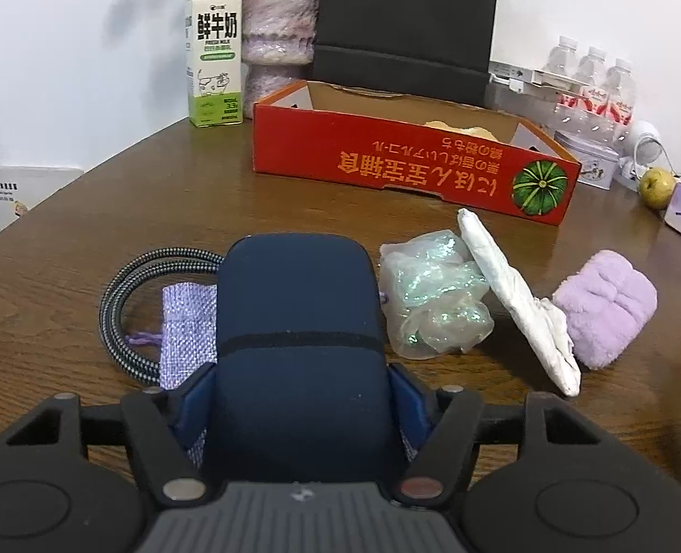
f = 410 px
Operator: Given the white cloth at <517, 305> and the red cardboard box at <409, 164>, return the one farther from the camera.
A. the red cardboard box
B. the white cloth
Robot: A
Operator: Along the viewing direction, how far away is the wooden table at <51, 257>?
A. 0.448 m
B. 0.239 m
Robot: B
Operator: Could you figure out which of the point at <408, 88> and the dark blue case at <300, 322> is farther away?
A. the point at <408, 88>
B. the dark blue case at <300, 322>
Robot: A
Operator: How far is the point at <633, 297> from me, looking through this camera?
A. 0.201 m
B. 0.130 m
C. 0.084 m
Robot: A
